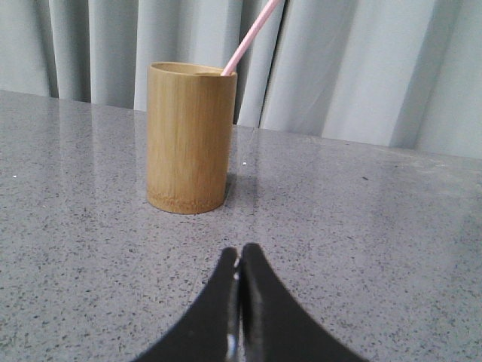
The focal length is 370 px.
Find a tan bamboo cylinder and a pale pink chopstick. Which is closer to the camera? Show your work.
Tan bamboo cylinder: pixel (190, 98), depth: about 30.4 cm
Pale pink chopstick: pixel (238, 53), depth: about 34.8 cm
Compare the depths: 30.4 < 34.8
Closer: tan bamboo cylinder
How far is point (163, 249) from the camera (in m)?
0.291
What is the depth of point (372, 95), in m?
0.656
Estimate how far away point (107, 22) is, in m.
0.673
